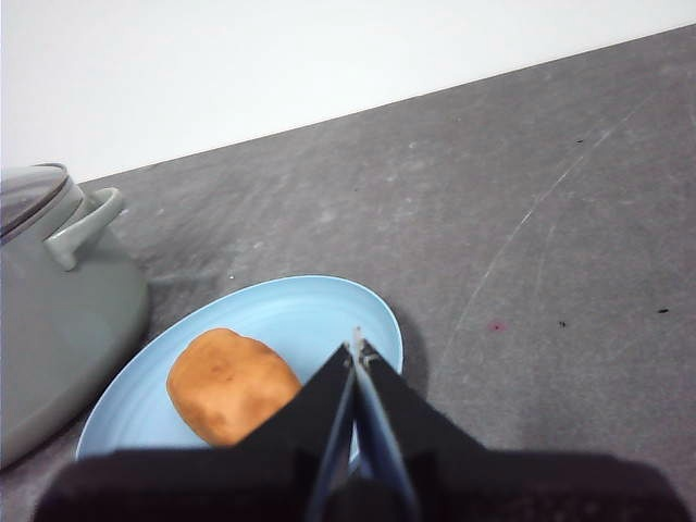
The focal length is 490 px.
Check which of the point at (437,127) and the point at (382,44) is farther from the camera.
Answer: the point at (382,44)
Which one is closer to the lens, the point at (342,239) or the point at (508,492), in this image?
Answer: the point at (508,492)
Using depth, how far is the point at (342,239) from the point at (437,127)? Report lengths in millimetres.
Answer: 240 millimeters
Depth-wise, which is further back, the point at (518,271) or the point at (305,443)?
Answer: the point at (518,271)
